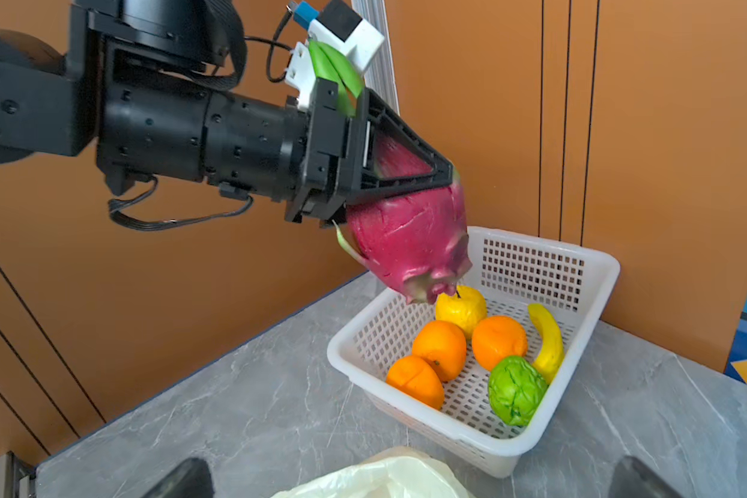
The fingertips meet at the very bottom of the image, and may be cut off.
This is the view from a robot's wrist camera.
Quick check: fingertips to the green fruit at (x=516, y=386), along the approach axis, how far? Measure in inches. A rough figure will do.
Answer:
11 inches.
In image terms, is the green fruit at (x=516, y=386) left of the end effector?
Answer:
No.
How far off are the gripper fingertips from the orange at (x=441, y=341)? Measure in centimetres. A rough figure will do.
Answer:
45 centimetres.
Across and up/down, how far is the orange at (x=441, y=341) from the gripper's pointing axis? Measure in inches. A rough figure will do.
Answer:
Right: 1 inch, down: 10 inches.
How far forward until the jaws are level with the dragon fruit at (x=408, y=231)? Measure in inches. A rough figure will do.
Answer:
9 inches.
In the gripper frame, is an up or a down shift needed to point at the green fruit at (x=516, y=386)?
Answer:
Down.
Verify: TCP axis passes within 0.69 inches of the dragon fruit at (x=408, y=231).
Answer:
No.
